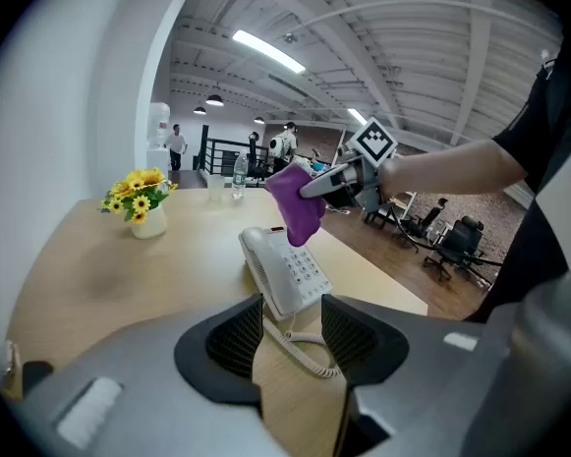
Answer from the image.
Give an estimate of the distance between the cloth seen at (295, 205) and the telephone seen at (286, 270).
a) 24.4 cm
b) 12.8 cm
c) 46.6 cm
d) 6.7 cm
b) 12.8 cm
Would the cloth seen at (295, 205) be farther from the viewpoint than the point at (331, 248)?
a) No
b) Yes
a) No
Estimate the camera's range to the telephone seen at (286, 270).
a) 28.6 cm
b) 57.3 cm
a) 28.6 cm
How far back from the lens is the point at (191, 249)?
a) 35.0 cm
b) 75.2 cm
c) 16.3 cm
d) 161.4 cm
a) 35.0 cm
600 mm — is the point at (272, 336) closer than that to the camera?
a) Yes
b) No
a) Yes
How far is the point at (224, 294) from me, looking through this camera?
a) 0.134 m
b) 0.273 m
b) 0.273 m
